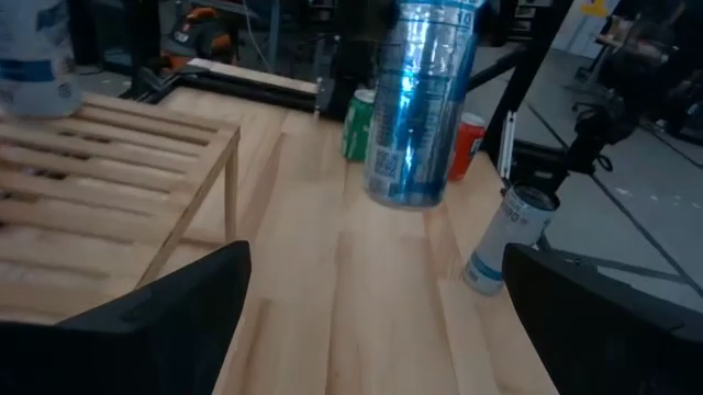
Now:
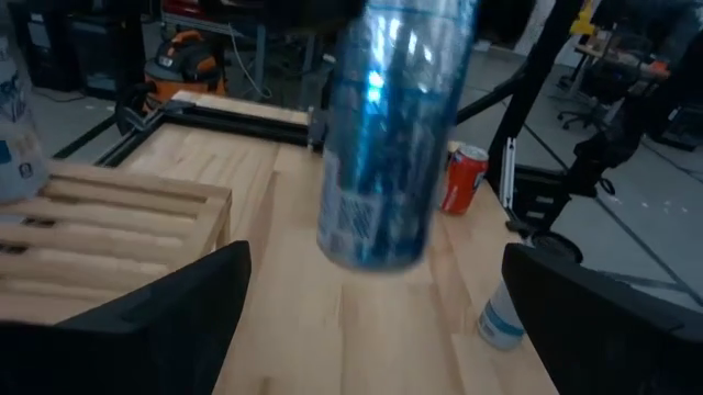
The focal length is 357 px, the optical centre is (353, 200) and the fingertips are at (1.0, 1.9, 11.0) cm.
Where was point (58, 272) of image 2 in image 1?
[76, 178]
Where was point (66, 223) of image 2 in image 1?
[96, 139]
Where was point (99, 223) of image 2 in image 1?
[121, 141]
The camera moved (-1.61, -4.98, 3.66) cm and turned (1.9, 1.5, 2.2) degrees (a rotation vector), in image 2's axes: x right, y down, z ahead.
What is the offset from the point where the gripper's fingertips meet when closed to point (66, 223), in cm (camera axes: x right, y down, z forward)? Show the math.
In image 1: (96, 139)
Lens distortion: small
With the camera's turn undone = (96, 139) rotated by (-1.9, -1.5, -2.2) degrees = (81, 160)
Shift in y = 160 - 223 = -63 px
Pixels from centre = 160 - 200 = -40 px
Depth = (focal length · move down - pixels from centre · move ahead) / shift = (357 · (-4.98) - (-40) · 3.66) / (-63) = (-1777.86 - (-146.4)) / (-63) = -1631.46 / (-63) = 25.9 cm
Right of the camera ≈ -21.2 cm
Down from the camera ≈ 1.6 cm
Offset = (right, down, depth) - fingertips = (-21.2, 1.6, 25.9) - (1.0, 1.9, 11.0) = (-22.2, -0.3, 14.9) cm
Between the fingers? no
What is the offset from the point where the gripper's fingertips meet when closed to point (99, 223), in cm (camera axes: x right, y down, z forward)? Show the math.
In image 1: (121, 141)
Lens distortion: small
With the camera's turn undone = (121, 141) rotated by (-1.9, -1.5, -2.2) degrees = (107, 161)
Shift in y = 161 - 223 = -62 px
Pixels from centre = 161 - 200 = -39 px
Depth = (focal length · move down - pixels from centre · move ahead) / shift = (357 · (-4.98) - (-39) · 3.66) / (-62) = (-1777.86 - (-142.74)) / (-62) = -1635.12 / (-62) = 26.4 cm
Right of the camera ≈ -19.0 cm
Down from the camera ≈ 1.7 cm
Offset = (right, down, depth) - fingertips = (-19.0, 1.7, 26.4) - (1.0, 1.9, 11.0) = (-20.0, -0.2, 15.4) cm
Between the fingers? no
